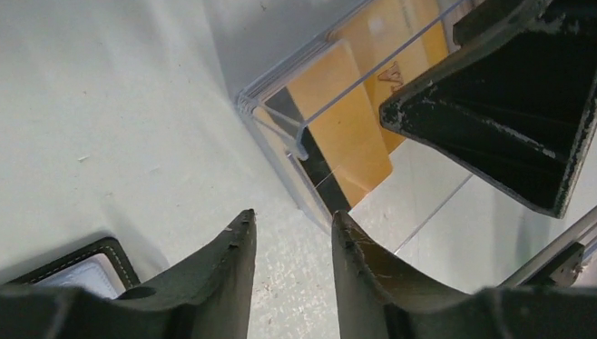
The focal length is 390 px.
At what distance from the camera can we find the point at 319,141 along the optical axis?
191 millimetres

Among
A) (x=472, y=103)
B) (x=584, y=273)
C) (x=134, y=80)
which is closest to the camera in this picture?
(x=472, y=103)

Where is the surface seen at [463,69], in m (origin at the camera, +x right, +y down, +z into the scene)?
(0.056, -0.034, 0.133)

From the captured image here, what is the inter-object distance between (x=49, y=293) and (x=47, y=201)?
0.494 feet

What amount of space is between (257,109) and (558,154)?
123 mm

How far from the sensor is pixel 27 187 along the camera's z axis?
6.10 inches

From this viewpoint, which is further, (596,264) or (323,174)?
(596,264)

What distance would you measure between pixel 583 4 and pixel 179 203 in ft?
0.565

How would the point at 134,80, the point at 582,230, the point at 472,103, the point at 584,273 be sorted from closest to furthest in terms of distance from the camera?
the point at 472,103, the point at 134,80, the point at 582,230, the point at 584,273

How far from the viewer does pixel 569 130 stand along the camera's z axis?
0.123 meters

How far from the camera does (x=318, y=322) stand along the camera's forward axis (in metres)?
0.284

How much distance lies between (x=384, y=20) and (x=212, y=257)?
0.169 meters

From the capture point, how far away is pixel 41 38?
14.1 cm

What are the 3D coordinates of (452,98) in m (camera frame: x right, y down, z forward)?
(0.056, -0.026, 0.143)

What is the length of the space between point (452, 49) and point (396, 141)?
6.9 centimetres

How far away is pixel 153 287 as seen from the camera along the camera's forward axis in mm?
77

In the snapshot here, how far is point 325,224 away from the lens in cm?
23.5

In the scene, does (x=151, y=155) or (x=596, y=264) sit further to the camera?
(x=596, y=264)

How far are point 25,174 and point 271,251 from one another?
13.2 centimetres

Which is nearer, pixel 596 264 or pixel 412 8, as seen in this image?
pixel 412 8

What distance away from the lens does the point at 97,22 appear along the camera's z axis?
148 mm

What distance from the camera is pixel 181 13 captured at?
0.162 meters

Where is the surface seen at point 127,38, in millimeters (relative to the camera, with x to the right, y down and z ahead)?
(-68, -52, 155)
